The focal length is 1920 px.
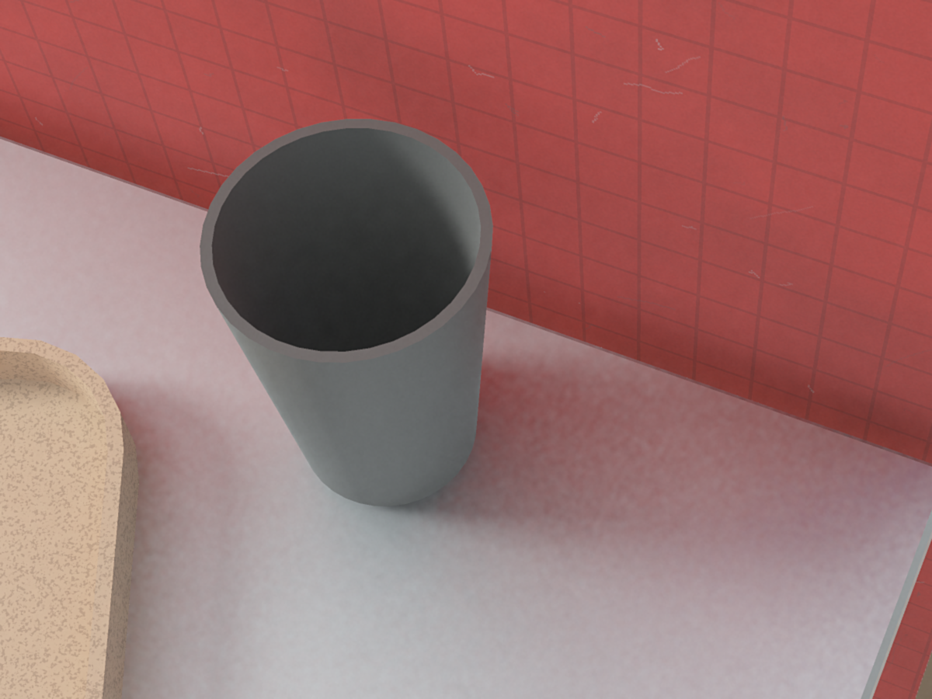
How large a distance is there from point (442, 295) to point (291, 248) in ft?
0.147

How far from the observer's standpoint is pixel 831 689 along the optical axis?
0.505 m

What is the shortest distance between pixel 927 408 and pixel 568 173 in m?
0.123

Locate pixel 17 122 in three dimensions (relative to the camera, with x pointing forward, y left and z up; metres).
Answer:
(0.646, 0.151, 0.077)

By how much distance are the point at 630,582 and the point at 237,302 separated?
13.3 centimetres

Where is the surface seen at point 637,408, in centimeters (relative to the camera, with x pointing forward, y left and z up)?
(55.3, -4.9, -1.7)

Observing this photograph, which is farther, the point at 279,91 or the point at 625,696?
the point at 279,91

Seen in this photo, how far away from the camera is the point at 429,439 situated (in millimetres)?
509

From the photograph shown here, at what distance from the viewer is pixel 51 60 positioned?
0.601 metres

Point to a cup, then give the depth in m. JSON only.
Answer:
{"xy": [357, 279], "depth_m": 0.536}

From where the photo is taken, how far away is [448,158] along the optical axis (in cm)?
48.2

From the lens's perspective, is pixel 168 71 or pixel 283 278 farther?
pixel 168 71

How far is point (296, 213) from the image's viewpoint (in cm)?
50.7

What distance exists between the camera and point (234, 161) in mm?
604

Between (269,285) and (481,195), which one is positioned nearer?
(481,195)

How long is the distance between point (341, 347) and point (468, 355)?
0.252 ft

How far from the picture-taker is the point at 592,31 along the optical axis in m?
0.471

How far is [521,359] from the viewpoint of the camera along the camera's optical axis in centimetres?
56.4
